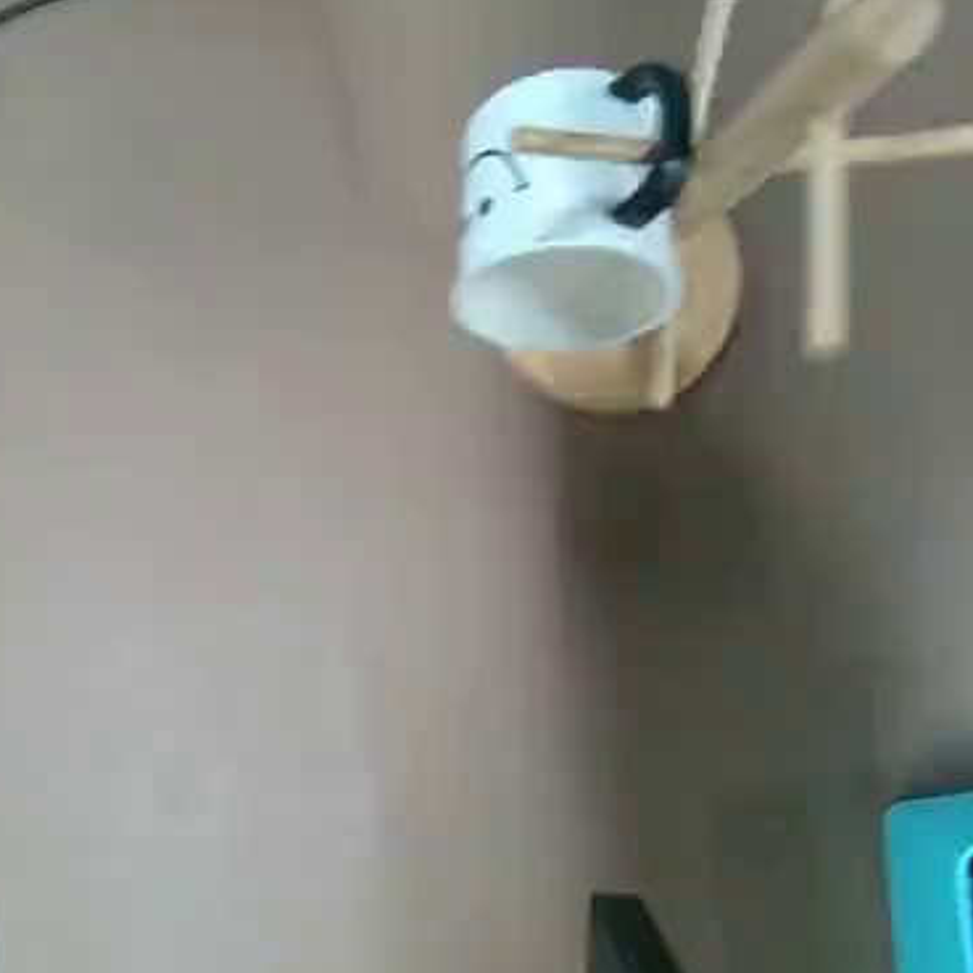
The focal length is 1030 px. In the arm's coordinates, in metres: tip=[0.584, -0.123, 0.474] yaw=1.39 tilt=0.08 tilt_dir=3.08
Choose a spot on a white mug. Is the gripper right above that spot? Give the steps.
White mug: pixel (568, 230)
Where the gripper would land: (353, 620)
Error right in the picture ≈ 0.087 m
Error up in the picture ≈ 0.173 m
Picture right, in the arm's axes = (cos(yaw), sin(yaw)) = (cos(1.39), sin(1.39)) = (0.180, 0.984)
Picture up, in the arm's axes = (-sin(yaw), cos(yaw)) = (-0.984, 0.180)
Move = error right × picture right + error up × picture up = 0.087 × (0.180, 0.984) + 0.173 × (-0.984, 0.180) = (-0.155, 0.117) m
New position = tip + move = (0.584, -0.123) + (-0.155, 0.117) = (0.429, -0.006) m
Distance to move = √((-0.155)² + 0.117²) = 0.194 m
Lined up (within 0.02 m)? 0.194 ≥ 0.02, so no
